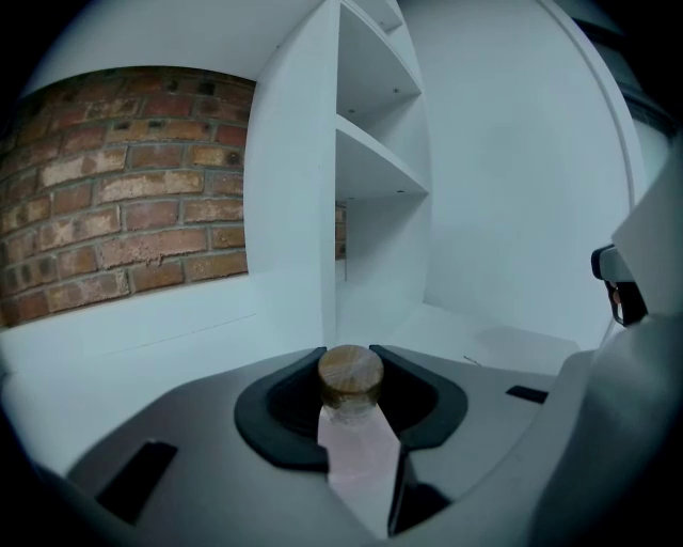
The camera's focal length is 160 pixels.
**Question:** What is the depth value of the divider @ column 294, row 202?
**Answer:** roughly 13 cm

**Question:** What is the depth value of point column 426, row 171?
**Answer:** roughly 27 cm

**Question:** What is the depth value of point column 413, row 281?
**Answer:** roughly 34 cm

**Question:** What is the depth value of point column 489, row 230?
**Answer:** roughly 43 cm

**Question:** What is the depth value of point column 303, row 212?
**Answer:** roughly 12 cm

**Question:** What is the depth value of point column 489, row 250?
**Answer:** roughly 44 cm

